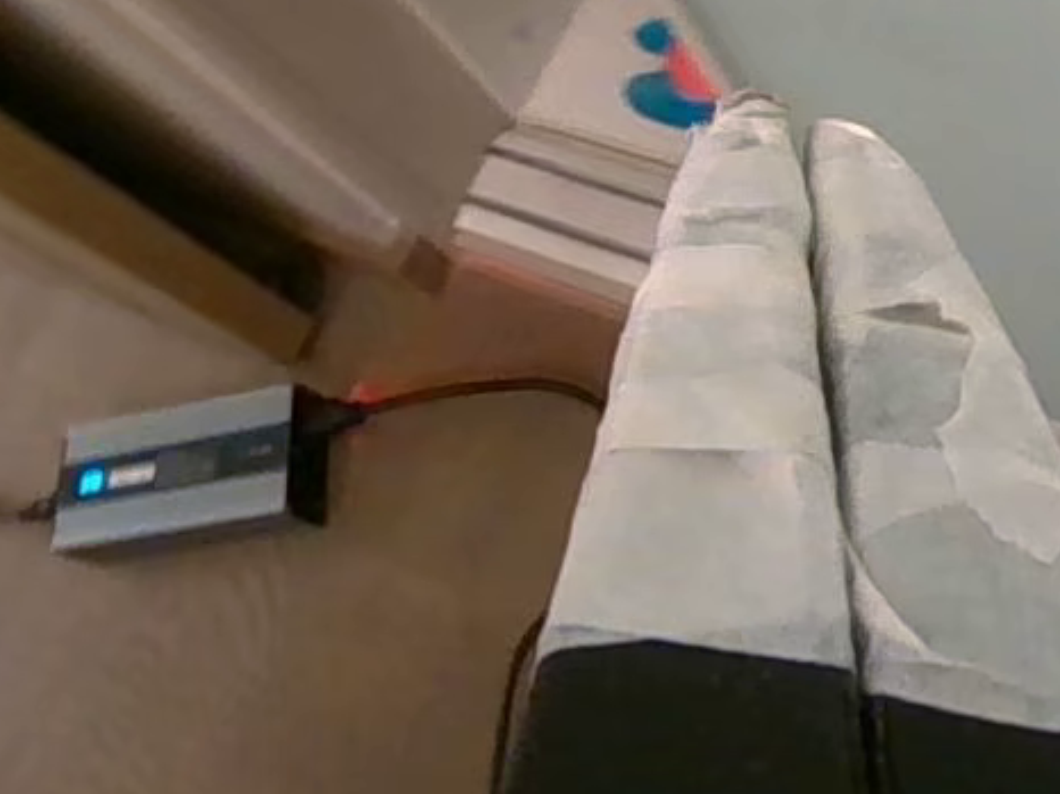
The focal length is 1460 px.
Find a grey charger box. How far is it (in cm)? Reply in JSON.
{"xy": [189, 469], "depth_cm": 114.9}
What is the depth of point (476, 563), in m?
1.080
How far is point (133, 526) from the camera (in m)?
1.147
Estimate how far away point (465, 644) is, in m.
1.055
